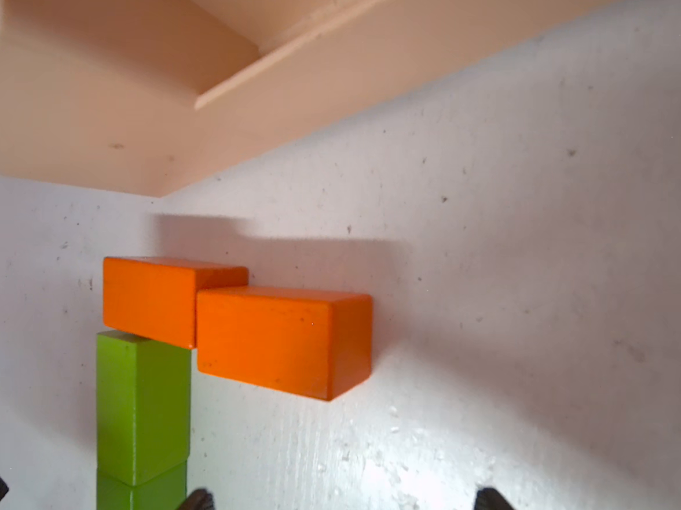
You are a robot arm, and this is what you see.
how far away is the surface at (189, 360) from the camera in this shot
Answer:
18.9 cm.
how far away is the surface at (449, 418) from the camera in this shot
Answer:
12.6 cm.
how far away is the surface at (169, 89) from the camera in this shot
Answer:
11.2 cm.
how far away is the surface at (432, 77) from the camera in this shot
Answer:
12.4 cm.
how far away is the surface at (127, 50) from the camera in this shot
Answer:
10.2 cm.
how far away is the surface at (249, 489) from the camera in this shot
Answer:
17.0 cm.
